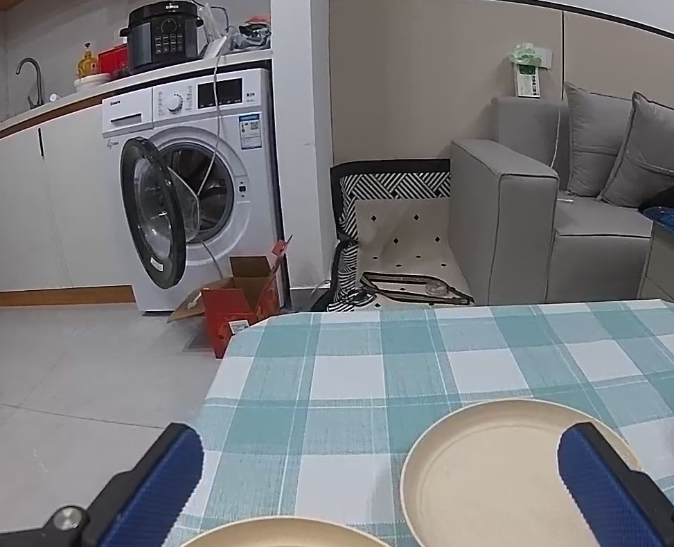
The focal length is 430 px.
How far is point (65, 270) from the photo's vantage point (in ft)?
5.44

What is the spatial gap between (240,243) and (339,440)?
3.747 ft

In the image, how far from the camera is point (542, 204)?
1.07m

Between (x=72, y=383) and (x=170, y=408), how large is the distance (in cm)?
43.7

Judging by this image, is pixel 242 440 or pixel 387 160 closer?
pixel 242 440

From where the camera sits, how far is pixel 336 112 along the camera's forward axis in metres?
1.78

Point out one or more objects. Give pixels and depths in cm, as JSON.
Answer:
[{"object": "teal-and-white checked cloth", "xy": [384, 355], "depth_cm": 47.6}, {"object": "white front-loading washing machine", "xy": [208, 174], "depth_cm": 132.3}, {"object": "grey fabric sofa", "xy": [579, 195], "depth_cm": 148.7}]

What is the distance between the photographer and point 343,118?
1.79 metres

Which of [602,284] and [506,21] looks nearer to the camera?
[602,284]

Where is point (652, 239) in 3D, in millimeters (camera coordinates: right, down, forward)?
(816, -106, 888)

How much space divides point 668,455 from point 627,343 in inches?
7.86

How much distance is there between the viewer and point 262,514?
0.29 metres

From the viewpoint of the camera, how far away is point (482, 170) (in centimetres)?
124.0

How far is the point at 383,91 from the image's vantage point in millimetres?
1715

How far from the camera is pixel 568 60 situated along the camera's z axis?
1.55 metres

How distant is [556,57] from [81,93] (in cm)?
197.9

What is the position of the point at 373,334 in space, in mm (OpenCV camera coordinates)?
(44, 75, 519)

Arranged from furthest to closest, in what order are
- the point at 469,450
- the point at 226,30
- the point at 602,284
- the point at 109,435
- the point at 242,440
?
1. the point at 226,30
2. the point at 602,284
3. the point at 109,435
4. the point at 242,440
5. the point at 469,450
